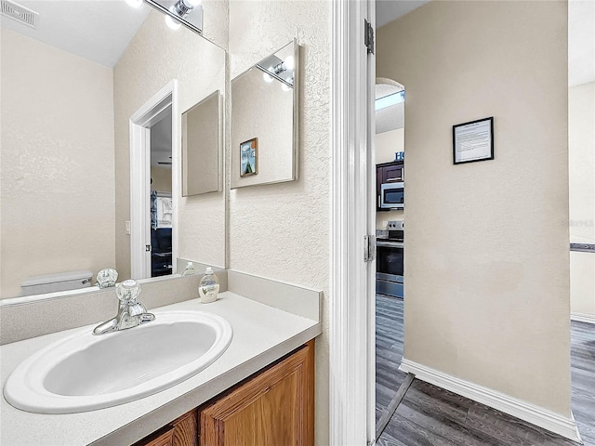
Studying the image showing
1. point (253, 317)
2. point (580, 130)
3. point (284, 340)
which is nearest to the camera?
point (284, 340)

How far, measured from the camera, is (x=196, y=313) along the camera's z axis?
95cm

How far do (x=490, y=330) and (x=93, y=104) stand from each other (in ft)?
7.30

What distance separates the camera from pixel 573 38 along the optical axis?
2.19 meters

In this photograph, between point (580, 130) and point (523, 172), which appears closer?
point (523, 172)

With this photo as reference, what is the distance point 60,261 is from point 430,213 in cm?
193

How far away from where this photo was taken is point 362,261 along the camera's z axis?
914 millimetres

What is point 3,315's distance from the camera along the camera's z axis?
74 centimetres

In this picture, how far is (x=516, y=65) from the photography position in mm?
1480

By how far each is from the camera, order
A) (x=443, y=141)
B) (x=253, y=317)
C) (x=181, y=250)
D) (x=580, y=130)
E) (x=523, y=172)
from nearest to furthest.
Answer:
(x=253, y=317) → (x=181, y=250) → (x=523, y=172) → (x=443, y=141) → (x=580, y=130)

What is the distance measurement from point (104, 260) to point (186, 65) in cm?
89

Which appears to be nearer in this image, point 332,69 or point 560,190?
point 332,69

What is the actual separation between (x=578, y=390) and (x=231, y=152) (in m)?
2.52

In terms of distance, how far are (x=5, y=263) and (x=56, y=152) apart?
351mm

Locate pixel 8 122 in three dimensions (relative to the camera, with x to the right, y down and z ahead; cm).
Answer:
(-81, -28, 75)

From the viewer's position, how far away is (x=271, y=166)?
42.1 inches

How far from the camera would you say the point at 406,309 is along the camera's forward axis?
6.33 feet

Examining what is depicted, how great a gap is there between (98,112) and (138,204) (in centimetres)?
34

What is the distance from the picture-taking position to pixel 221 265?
1.27 meters

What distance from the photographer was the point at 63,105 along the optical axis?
2.77 ft

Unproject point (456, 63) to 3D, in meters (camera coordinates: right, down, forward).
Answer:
(1.01, -1.02, 1.70)

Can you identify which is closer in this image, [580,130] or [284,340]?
[284,340]

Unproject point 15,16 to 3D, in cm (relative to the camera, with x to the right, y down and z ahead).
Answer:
(-82, -60, 77)
